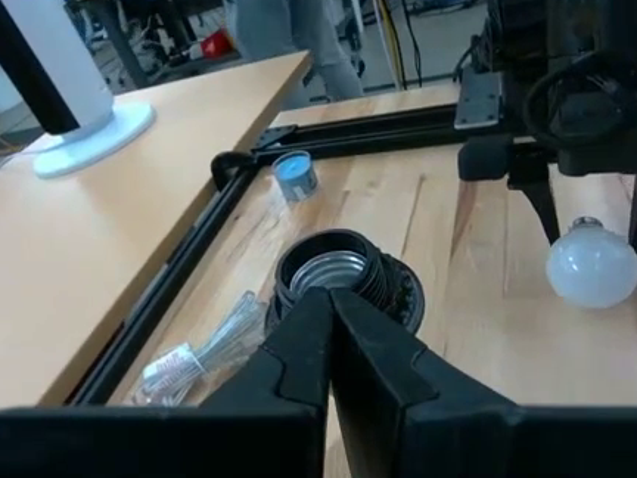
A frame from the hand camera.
- The lightbulb on the left side of the tool? (yes/no)
= no
- How far is the lightbulb in front of your fingers, counting only the direction they point, in cm? Just the number.
= 19.2
